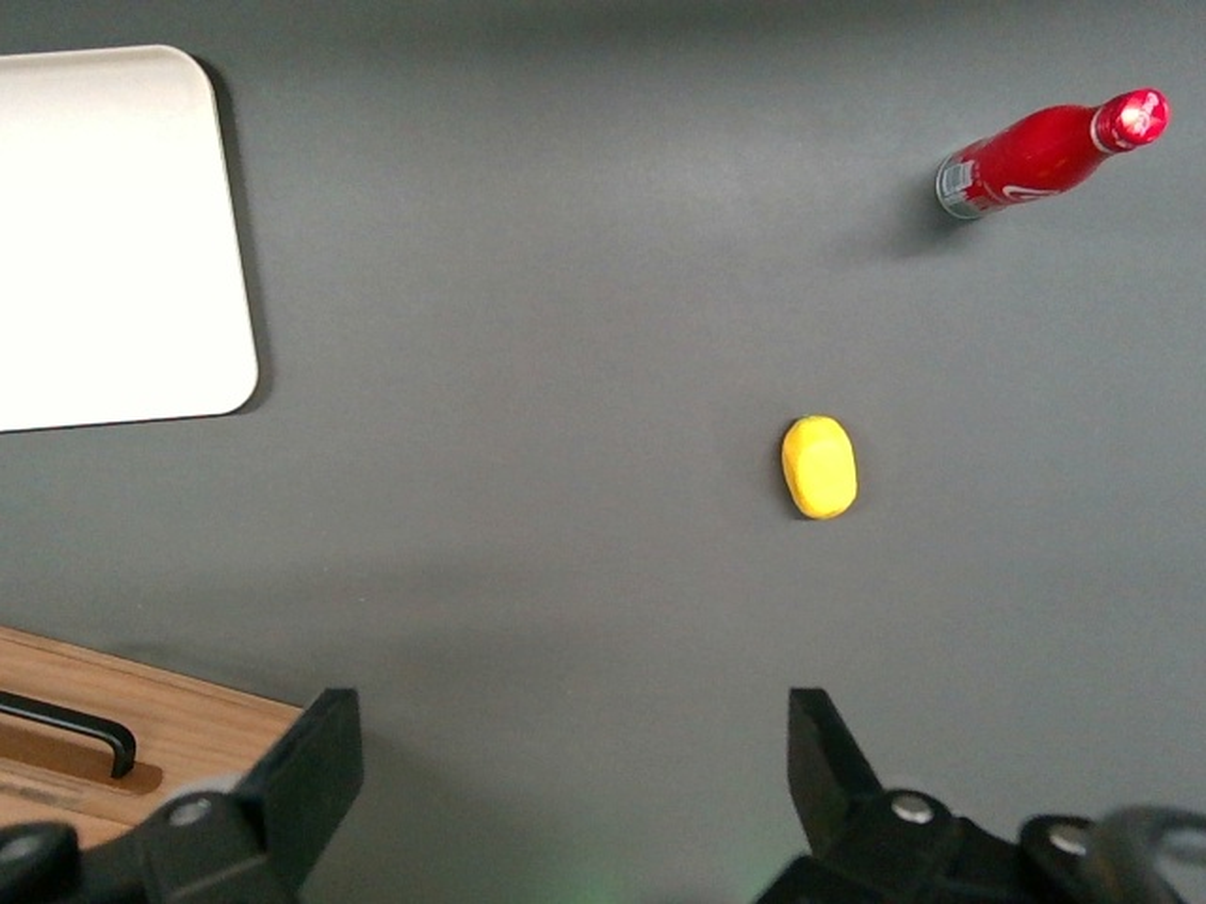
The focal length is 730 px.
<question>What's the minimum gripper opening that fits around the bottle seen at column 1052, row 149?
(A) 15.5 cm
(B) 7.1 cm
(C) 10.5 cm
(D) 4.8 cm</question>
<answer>D</answer>
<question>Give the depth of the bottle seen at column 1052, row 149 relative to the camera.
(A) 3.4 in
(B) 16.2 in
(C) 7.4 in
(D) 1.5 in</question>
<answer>B</answer>
